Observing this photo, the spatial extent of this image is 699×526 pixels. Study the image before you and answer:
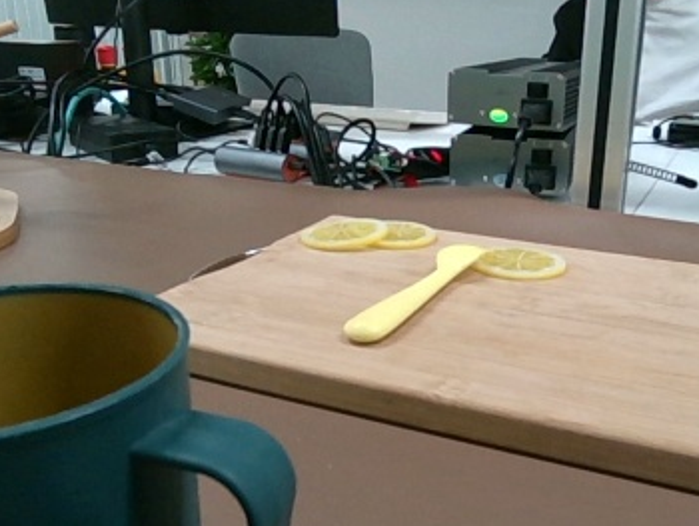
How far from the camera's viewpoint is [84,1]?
4.066ft

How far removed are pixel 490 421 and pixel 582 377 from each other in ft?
0.173

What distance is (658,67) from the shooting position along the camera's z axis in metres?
1.494

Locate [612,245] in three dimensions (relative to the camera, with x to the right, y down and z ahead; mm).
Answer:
(182, -13, 521)

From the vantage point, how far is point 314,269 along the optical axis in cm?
47.5

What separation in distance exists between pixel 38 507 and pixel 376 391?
7.82 inches

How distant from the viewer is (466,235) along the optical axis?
1.791 feet

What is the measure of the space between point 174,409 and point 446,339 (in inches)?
8.80

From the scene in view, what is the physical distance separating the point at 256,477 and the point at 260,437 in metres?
0.010

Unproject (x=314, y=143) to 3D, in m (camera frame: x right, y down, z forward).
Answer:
(-0.034, -0.124, 0.827)

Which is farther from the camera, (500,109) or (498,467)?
(500,109)

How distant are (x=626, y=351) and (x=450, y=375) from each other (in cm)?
8.9

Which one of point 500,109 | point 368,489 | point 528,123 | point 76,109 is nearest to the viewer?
point 368,489

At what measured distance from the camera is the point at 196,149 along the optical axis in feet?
3.311

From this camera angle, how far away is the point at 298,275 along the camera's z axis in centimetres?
46.3

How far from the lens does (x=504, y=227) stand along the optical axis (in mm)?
571

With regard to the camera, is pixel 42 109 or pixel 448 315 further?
pixel 42 109

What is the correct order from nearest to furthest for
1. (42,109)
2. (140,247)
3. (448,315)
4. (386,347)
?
(386,347), (448,315), (140,247), (42,109)

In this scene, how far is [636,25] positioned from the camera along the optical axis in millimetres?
556

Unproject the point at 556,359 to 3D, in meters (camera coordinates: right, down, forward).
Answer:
(0.095, 0.044, 0.345)

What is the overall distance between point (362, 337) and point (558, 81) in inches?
18.24

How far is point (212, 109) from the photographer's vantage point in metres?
1.123

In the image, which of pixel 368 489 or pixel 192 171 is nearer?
pixel 368 489
